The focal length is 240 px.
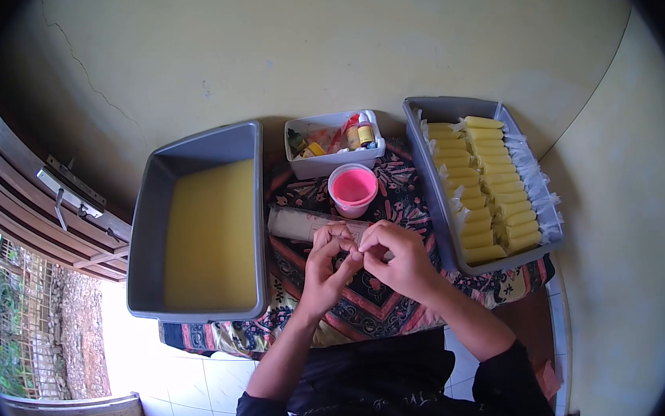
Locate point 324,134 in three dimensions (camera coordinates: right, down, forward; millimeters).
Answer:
(-18, -172, 547)

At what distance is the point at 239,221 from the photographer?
50.0 centimetres

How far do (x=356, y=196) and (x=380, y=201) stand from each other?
0.080m

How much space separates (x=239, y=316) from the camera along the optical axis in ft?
1.019

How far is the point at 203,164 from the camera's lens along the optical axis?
52.9 cm

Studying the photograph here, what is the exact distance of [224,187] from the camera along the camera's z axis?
0.537 metres

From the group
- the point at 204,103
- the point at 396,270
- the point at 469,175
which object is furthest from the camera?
the point at 469,175

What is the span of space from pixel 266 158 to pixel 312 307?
371 mm

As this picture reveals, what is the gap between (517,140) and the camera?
44.8 cm

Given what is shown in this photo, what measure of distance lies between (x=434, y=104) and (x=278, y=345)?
577 mm

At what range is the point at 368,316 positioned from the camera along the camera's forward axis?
16.34 inches

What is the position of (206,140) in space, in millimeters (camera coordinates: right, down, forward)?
(-279, -154, 475)

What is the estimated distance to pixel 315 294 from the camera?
1.012ft

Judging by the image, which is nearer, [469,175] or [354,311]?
[354,311]

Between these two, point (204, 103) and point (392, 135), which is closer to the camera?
point (204, 103)

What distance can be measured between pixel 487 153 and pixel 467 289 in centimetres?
31.5

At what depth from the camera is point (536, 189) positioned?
1.331 ft

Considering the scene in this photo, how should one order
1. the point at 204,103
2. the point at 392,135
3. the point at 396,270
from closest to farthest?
the point at 396,270 → the point at 204,103 → the point at 392,135

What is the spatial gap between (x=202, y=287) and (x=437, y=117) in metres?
0.642

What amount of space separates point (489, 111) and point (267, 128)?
1.841 ft

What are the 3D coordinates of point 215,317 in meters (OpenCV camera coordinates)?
(-0.176, 0.163, 0.307)

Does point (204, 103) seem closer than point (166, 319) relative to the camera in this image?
No

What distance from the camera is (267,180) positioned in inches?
21.08
